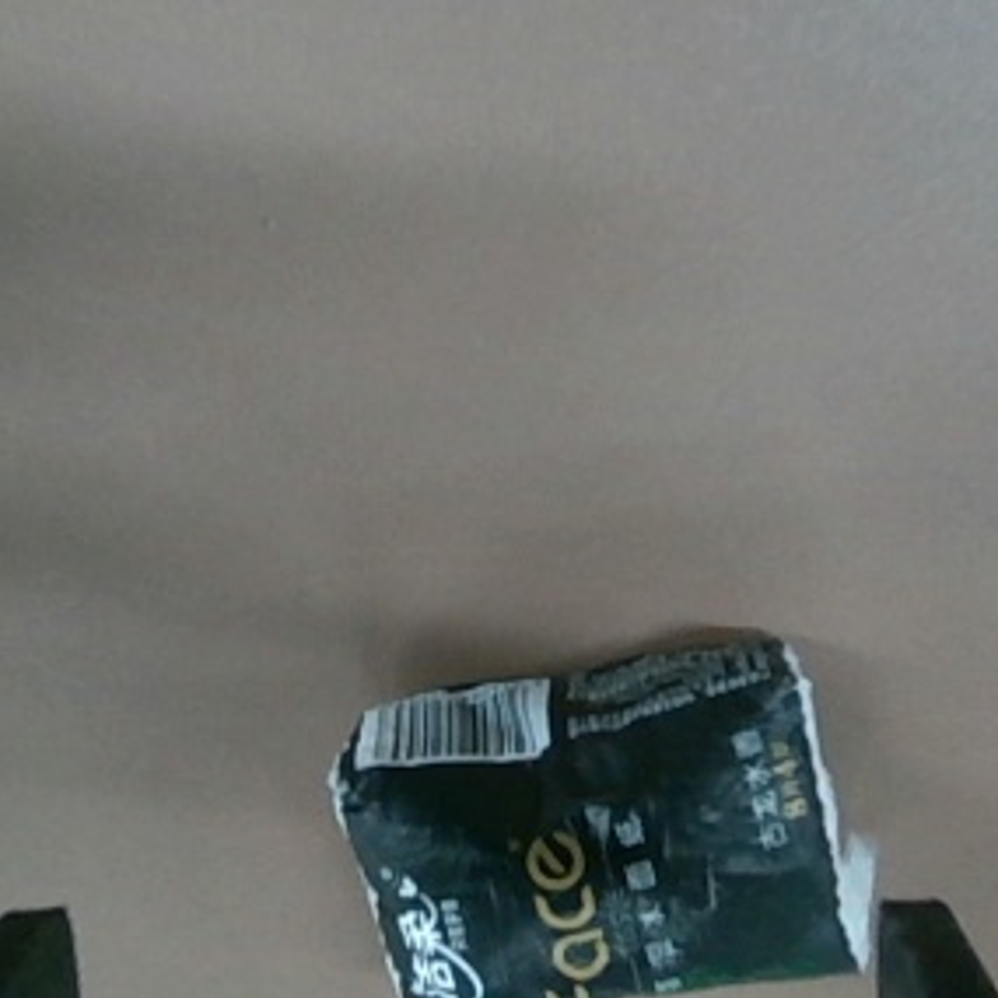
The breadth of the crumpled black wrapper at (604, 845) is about 1.9 in.
